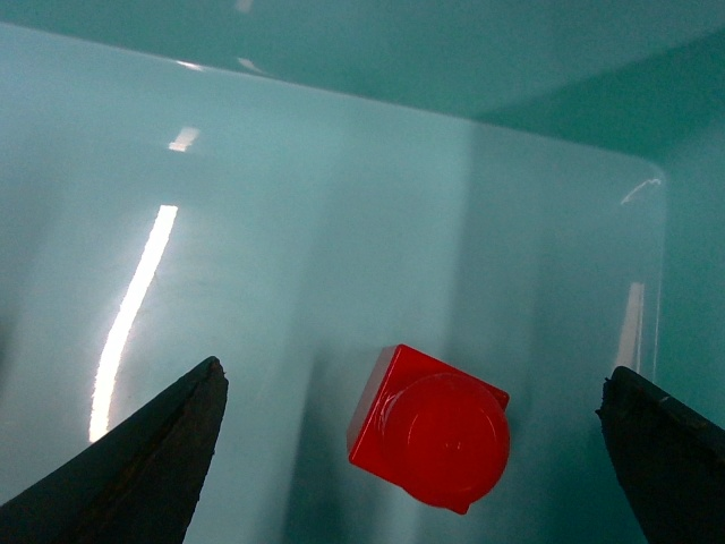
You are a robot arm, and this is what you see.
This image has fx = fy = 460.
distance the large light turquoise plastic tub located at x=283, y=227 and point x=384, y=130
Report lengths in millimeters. 47 mm.
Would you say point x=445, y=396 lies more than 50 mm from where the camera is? Yes.
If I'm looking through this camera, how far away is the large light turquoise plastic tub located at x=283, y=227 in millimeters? 147 mm.
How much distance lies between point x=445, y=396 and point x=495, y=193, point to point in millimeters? 87 mm.
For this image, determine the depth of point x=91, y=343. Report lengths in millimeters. 138 mm.
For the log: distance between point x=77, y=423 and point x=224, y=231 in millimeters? 71 mm.
